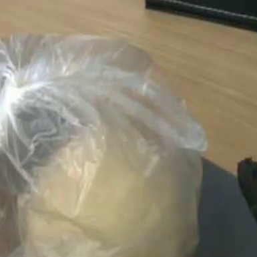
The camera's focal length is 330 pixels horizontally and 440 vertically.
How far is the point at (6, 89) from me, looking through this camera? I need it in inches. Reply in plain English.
From the lens, the point at (6, 89) is about 5.1 inches away.
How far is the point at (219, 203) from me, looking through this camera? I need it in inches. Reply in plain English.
From the lens, the point at (219, 203) is about 7.5 inches away.
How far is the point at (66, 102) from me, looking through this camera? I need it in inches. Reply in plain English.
From the lens, the point at (66, 102) is about 4.9 inches away.
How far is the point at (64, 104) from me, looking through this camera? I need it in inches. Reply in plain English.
From the lens, the point at (64, 104) is about 4.9 inches away.
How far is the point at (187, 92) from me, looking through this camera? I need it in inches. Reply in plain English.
From the lens, the point at (187, 92) is about 9.9 inches away.
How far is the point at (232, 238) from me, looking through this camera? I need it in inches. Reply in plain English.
From the lens, the point at (232, 238) is about 7.0 inches away.
